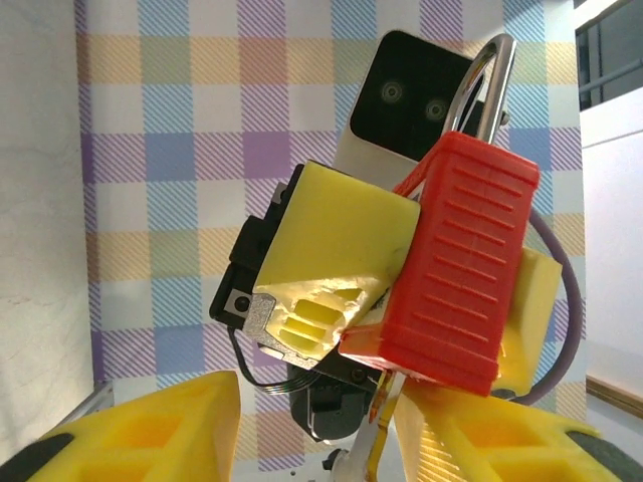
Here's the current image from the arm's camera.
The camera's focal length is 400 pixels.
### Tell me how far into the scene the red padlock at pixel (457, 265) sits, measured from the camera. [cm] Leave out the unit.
6.9

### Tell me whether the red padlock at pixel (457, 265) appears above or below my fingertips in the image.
Above.

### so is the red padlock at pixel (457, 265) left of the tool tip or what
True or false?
False.

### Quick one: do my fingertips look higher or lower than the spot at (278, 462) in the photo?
Higher.

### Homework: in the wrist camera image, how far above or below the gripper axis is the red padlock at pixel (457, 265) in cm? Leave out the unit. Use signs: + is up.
3.9

